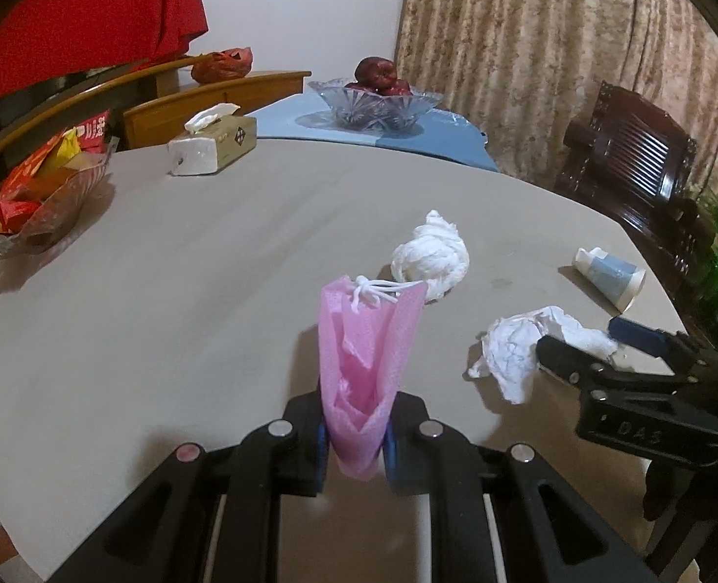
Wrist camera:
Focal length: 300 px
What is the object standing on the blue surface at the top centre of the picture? A clear bowl of dark red fruit.
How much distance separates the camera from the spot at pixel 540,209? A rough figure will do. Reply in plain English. The camera sees the spot at pixel 540,209 at a depth of 0.35 meters.
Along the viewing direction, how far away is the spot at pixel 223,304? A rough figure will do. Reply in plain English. The photo places the spot at pixel 223,304 at a depth of 0.19 meters.
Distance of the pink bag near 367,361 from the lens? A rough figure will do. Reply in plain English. Measured from the camera, the pink bag near 367,361 is 0.10 meters away.
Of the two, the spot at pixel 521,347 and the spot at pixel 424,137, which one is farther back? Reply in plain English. Of the pair the spot at pixel 521,347 and the spot at pixel 424,137, the one farther out is the spot at pixel 424,137.
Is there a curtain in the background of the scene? Yes, there is.
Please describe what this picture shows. A black robotic gripper holds a pink pouch above a greyish table with crumpled white items and a paper cup on it, while a second gripper reaches in from the right.
